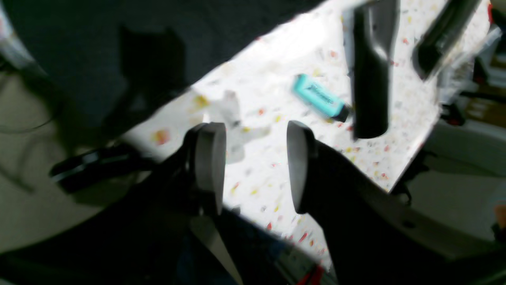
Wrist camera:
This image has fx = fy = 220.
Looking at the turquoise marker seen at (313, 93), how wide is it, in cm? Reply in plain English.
The turquoise marker seen at (313, 93) measures 2.5 cm across.
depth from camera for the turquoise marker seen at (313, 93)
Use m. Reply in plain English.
From the lens, the turquoise marker seen at (313, 93) is about 0.247 m away.
